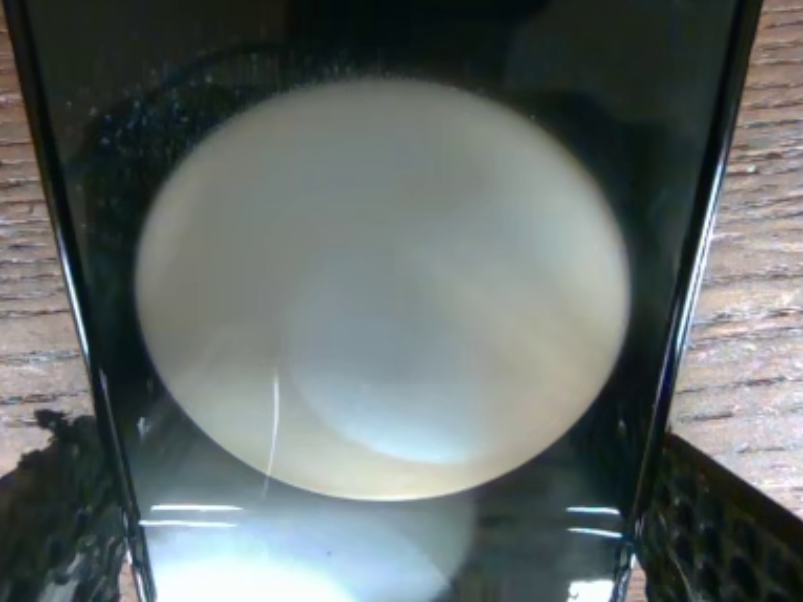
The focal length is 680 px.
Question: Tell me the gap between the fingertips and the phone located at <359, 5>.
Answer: 0.063 m

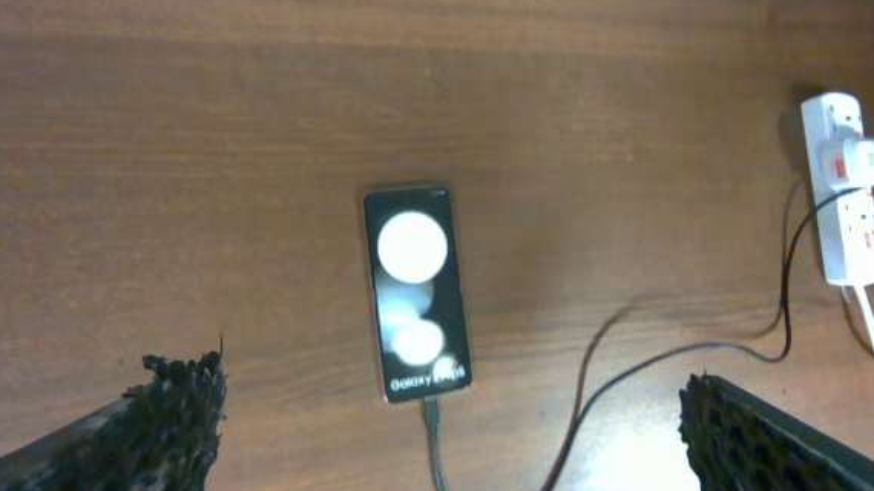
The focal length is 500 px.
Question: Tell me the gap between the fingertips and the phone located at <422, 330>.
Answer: 0.303 m

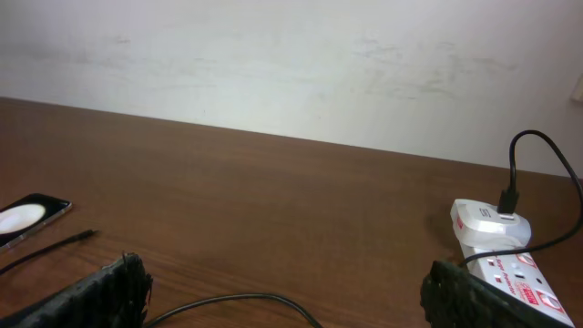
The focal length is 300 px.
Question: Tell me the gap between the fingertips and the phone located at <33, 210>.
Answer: 0.442 m

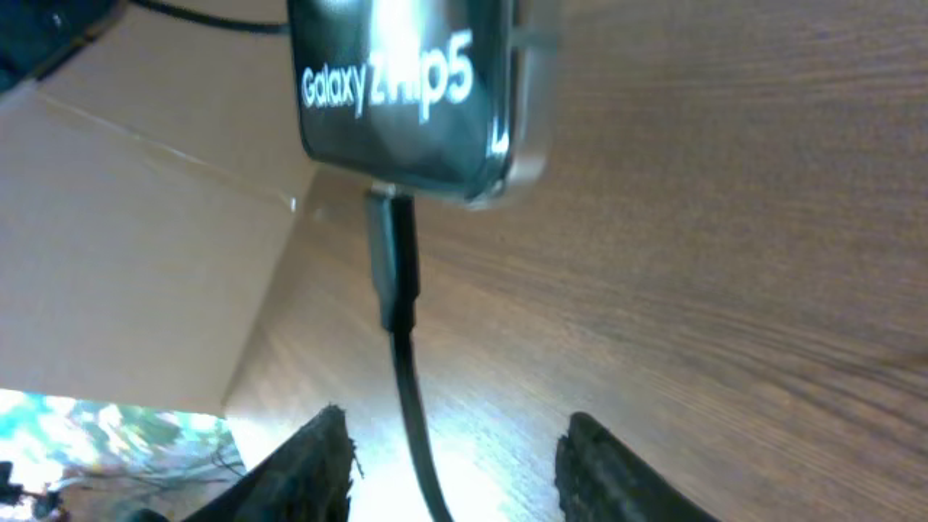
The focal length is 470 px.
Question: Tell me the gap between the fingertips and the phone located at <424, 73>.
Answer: 0.069 m

